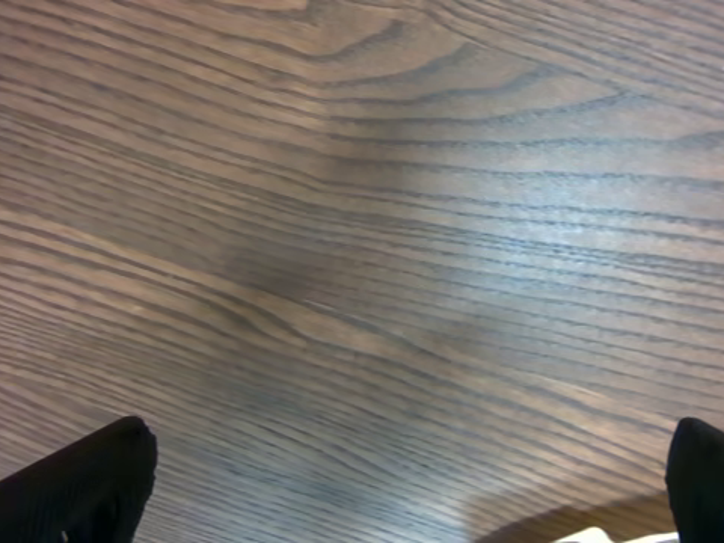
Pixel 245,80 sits 20.3 centimeters from the camera.
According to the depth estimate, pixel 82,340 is 21.9 centimeters from the camera.
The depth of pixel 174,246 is 21.1 centimeters.
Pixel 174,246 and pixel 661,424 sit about 21.6 centimeters from each other.
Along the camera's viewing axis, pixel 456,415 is 20.2 centimeters out.
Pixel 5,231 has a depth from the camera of 21.9 centimeters.
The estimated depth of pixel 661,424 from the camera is 19.3 centimeters.
